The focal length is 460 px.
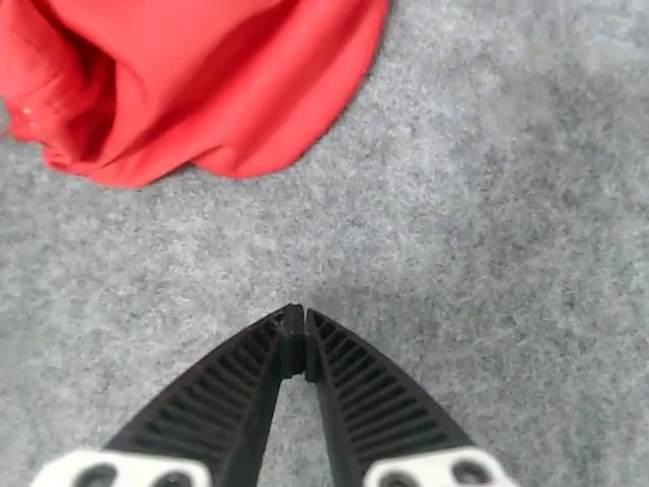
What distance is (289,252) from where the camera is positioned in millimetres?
141

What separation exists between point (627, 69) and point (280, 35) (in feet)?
0.373

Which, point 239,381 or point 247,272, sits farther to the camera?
point 247,272

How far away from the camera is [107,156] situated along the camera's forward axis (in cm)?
12.6

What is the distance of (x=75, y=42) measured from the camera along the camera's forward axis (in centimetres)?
10.7

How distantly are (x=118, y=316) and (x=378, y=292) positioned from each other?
0.258 feet

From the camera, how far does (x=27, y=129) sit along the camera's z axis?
0.109 meters

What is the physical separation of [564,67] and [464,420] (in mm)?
116

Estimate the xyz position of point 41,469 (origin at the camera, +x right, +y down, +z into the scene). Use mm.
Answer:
(-86, 66, 133)

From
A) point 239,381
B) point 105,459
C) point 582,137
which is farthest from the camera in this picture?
point 582,137

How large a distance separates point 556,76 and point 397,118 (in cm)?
5.4

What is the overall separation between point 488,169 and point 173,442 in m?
0.116

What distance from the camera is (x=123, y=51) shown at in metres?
0.103

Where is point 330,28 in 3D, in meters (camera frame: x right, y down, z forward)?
(-0.001, -0.058, 0.124)

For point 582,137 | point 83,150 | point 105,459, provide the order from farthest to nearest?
1. point 582,137
2. point 83,150
3. point 105,459

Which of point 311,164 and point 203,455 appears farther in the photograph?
point 311,164

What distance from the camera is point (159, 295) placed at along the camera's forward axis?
0.139m

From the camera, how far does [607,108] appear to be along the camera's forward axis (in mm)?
148

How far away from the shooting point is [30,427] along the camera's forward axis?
0.440 feet

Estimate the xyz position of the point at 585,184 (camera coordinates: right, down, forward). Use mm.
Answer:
(79, -19, 145)

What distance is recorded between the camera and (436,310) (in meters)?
0.140

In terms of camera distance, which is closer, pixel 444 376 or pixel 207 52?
pixel 207 52

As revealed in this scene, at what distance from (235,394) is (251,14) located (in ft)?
0.278
